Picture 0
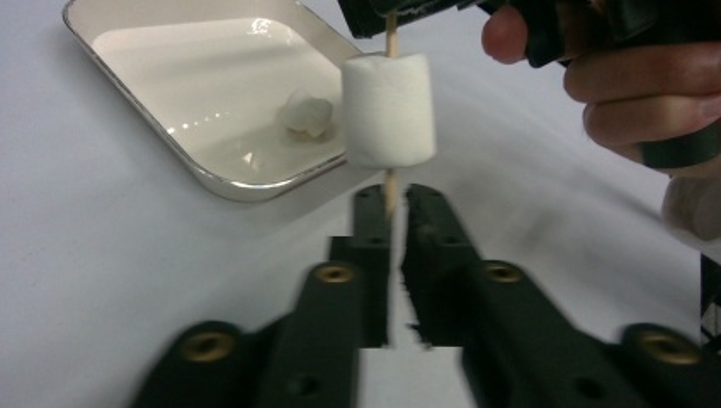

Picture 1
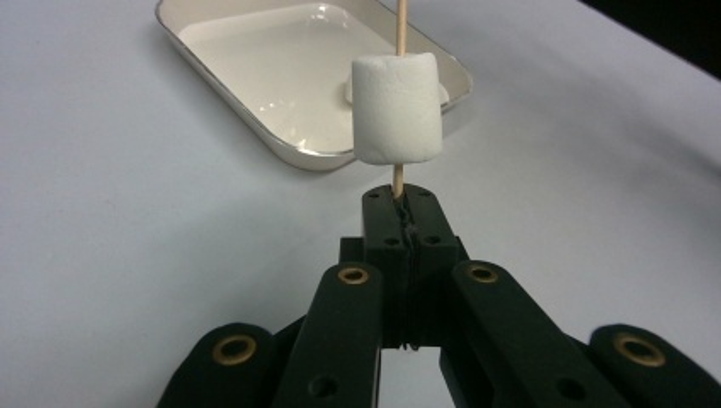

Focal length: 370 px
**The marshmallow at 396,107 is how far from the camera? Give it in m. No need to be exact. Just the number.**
0.09

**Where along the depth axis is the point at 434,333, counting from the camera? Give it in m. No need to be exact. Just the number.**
0.08

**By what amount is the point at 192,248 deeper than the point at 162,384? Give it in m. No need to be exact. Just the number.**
0.03

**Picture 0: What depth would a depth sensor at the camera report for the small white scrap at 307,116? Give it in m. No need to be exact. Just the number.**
0.20

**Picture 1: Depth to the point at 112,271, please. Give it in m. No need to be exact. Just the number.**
0.13

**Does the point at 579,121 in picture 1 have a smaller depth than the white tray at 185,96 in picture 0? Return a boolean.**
False

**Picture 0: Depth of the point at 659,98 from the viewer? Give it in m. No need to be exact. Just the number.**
0.13

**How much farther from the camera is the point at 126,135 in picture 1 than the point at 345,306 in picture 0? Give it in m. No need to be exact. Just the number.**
0.10

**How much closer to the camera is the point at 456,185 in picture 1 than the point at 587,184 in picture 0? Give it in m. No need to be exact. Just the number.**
0.09

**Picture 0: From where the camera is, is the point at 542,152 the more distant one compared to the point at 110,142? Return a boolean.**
True

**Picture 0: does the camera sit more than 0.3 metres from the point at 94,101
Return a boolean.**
False

